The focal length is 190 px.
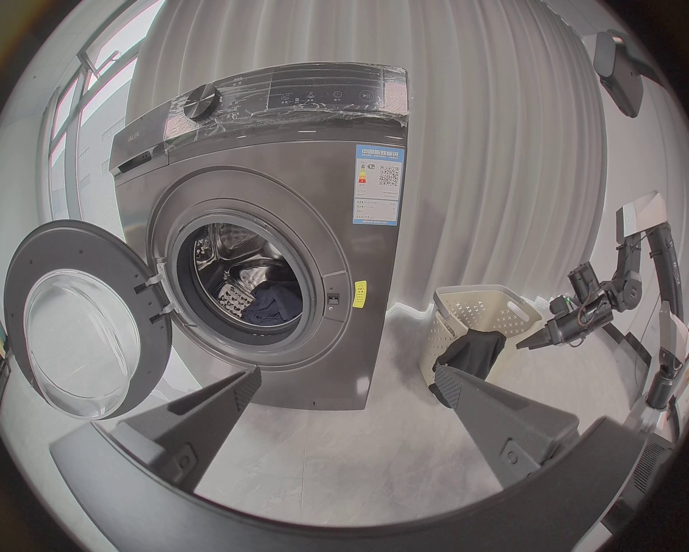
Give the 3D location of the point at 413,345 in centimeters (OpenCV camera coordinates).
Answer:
(32.8, 33.2, 81.8)

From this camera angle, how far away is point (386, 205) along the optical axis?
25.3 centimetres

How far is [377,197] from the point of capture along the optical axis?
0.814ft

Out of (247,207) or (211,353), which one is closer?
(247,207)

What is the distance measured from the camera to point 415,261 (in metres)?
0.947

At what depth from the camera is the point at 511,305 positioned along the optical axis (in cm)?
58.0

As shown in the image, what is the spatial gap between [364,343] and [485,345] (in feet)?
1.016

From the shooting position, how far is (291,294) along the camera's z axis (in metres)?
0.519

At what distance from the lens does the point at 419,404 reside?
554mm

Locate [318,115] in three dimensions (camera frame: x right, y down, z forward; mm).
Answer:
(-32, -203, 192)

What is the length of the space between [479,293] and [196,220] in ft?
2.895

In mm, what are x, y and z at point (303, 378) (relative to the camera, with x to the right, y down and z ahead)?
(-105, 268, 438)

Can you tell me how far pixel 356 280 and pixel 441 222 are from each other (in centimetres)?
69.8

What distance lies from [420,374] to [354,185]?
74.5 centimetres

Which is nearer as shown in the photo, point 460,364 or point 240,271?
point 460,364

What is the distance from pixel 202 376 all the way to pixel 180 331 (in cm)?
20.9

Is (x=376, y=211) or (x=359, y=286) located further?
(x=359, y=286)

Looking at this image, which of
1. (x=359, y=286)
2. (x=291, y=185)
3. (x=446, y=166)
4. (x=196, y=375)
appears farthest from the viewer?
(x=446, y=166)

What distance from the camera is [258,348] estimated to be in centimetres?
39.6

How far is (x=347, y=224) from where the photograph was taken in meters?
0.266

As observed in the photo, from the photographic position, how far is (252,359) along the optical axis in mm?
419

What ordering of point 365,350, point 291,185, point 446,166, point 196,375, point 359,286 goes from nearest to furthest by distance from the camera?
1. point 291,185
2. point 359,286
3. point 365,350
4. point 196,375
5. point 446,166

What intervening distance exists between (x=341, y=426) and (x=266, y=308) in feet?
1.458
